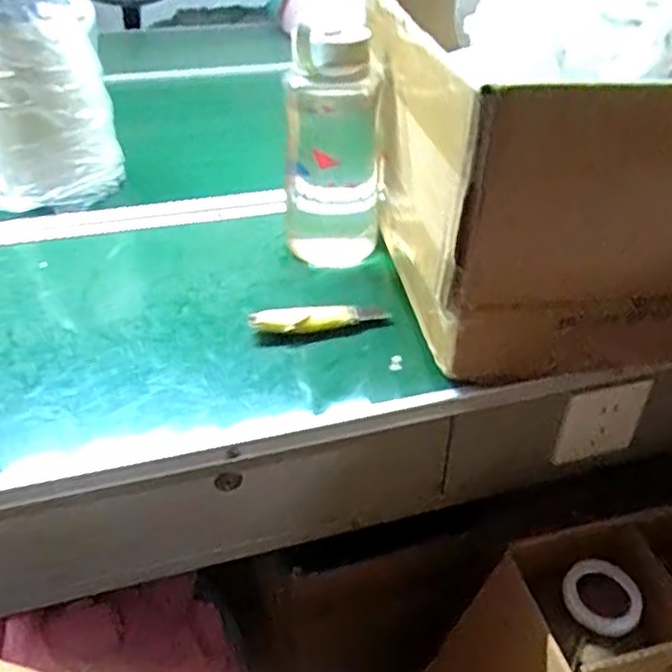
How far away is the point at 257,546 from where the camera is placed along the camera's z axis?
1.801 ft

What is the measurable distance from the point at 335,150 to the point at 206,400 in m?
0.307

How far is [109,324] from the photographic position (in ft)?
1.741

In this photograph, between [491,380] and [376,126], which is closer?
[491,380]

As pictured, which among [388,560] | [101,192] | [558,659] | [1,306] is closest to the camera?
[558,659]

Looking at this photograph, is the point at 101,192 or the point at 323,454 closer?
the point at 323,454

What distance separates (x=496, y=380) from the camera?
0.485 m

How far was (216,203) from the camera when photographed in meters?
0.709

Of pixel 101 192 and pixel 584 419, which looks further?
pixel 101 192

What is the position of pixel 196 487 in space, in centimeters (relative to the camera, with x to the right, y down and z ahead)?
(-10.4, 11.3, 49.3)

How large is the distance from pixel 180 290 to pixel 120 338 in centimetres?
7.5

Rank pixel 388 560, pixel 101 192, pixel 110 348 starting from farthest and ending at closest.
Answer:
pixel 101 192 → pixel 388 560 → pixel 110 348

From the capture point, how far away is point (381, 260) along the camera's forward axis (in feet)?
2.060

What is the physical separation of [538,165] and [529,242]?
5.0 cm

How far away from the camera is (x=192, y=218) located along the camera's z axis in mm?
692

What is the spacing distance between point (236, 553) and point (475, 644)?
21.8 centimetres

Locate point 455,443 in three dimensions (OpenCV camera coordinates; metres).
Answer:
(0.101, 0.090, 0.555)

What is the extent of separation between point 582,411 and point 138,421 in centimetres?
37.1

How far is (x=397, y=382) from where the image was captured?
0.503 meters

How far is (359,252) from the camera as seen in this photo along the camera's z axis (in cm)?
64.7

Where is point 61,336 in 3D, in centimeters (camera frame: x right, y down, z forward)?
(-21.6, 0.0, 51.9)

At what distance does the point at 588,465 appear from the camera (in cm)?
62.7

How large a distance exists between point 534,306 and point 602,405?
0.592ft
